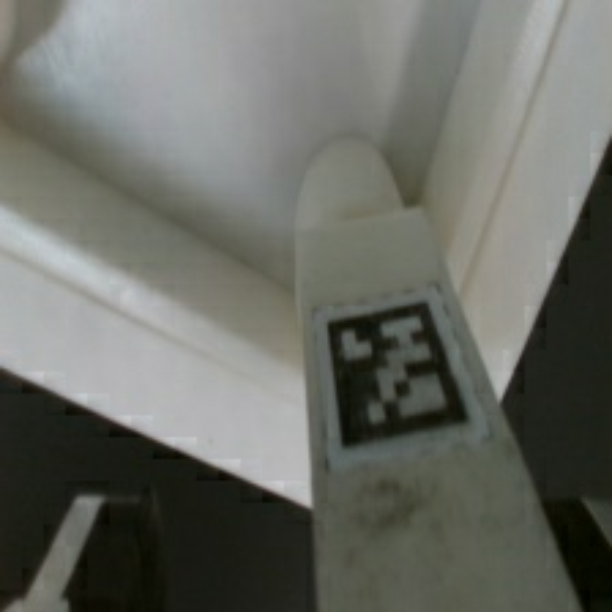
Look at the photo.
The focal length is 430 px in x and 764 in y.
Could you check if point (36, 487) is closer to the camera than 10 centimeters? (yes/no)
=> no
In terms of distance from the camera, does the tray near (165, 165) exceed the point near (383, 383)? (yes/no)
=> yes
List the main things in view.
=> White tray or box, pale gripper finger with a black-and-white marker, dark surface
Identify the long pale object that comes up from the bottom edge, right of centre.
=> It is a gripper finger with a square black-and-white marker stuck on it.
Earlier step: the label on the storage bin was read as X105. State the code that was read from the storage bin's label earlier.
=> X105
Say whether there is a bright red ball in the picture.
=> No, there isn't one.
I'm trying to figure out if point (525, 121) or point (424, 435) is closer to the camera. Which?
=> point (424, 435)
